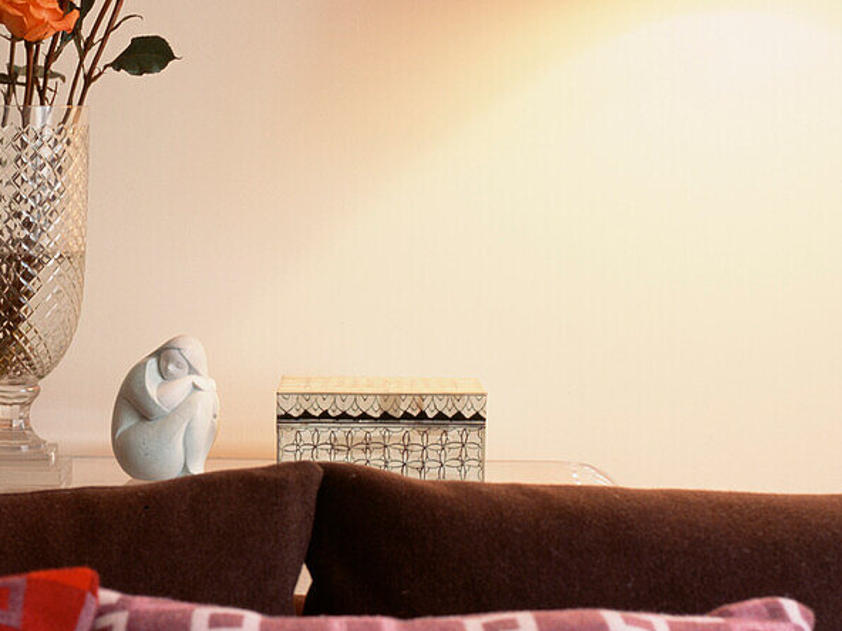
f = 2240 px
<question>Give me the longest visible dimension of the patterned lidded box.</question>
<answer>about 0.17 meters</answer>
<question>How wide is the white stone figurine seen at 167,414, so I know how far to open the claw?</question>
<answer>about 0.08 meters</answer>
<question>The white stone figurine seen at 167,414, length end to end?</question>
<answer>about 0.12 meters</answer>
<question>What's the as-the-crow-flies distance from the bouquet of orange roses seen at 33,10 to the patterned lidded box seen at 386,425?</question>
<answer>about 0.44 meters</answer>
